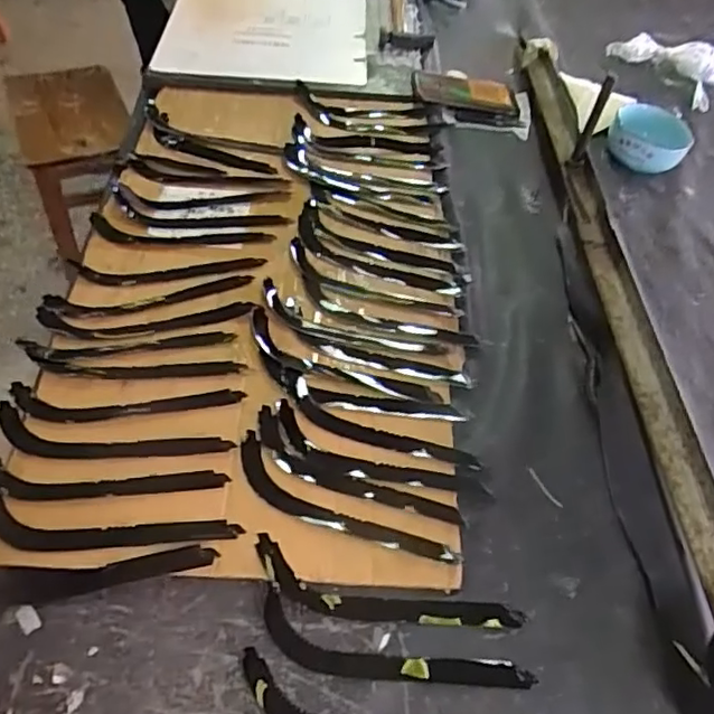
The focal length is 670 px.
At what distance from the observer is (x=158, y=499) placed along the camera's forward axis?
1.862 ft

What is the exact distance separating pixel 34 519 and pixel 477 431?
1.312ft

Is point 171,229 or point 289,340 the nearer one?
point 289,340

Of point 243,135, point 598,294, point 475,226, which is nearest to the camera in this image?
point 598,294

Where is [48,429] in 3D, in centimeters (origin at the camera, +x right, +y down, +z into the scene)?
(-28.1, 6.6, 60.4)

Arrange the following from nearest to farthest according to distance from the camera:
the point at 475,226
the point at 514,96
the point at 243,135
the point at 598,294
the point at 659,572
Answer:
the point at 659,572 → the point at 598,294 → the point at 475,226 → the point at 243,135 → the point at 514,96

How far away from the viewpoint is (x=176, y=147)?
35.33 inches

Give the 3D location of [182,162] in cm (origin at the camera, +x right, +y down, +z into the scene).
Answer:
(-23.1, -25.8, 88.0)

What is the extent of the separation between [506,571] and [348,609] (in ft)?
0.442

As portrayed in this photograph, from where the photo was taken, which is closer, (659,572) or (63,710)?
(63,710)

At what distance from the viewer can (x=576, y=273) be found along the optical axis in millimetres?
766

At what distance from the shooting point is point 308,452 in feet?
1.996

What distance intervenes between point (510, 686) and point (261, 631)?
0.628 feet

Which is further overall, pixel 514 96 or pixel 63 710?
pixel 514 96

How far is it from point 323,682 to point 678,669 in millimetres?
268

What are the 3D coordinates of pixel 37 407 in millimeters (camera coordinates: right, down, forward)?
(-297, 47, 615)

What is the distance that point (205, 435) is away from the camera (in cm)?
61.2

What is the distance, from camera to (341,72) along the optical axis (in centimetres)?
106.4

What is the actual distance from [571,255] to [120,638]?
24.04 inches

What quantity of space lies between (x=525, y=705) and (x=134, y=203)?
0.688 meters

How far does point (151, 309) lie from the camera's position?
706mm

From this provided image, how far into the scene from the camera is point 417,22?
1192 mm

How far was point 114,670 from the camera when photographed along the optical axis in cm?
49.0
